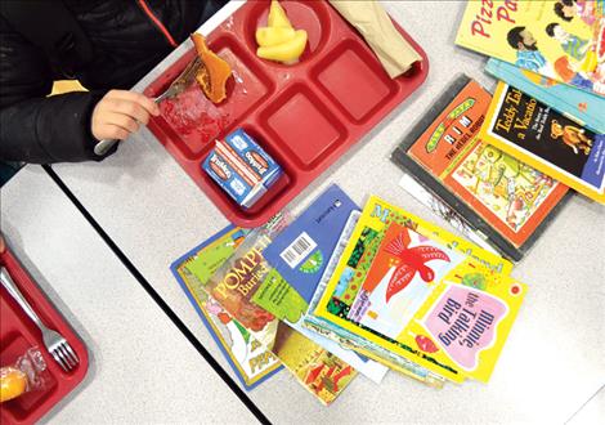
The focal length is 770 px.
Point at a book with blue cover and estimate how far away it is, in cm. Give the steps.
Location: (310, 241)
Endpoints: (287, 281), (341, 189)
Apparent size = sqrt((341 - 287)^2 + (281 - 189)^2) = 107 px
Real size: about 13.9 cm
Depth = focal length * real size / apparent size = 770 * 13.9 / 107 = 100.0 cm
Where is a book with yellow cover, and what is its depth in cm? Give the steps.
Location: (422, 294)
Endpoints: (345, 253), (505, 338)
Apparent size = sqrt((505 - 345)^2 + (338 - 253)^2) = 181 px
Real size: about 23.1 cm
Depth = focal length * real size / apparent size = 770 * 23.1 / 181 = 98.3 cm
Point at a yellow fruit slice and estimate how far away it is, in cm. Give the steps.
Location: (285, 49)
Endpoints: (259, 57), (305, 41)
Apparent size = sqrt((305 - 259)^2 + (57 - 41)^2) = 49 px
Real size: about 6.5 cm
Depth = focal length * real size / apparent size = 770 * 6.5 / 49 = 102.1 cm
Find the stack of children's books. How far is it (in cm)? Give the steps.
Location: (353, 296)
Endpoints: (178, 278), (518, 309)
Apparent size = sqrt((518 - 178)^2 + (309 - 278)^2) = 341 px
Real size: about 44.0 cm
Depth = focal length * real size / apparent size = 770 * 44.0 / 341 = 99.4 cm
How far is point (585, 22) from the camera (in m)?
1.023
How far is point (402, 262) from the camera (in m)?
0.988
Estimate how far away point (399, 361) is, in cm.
97.8
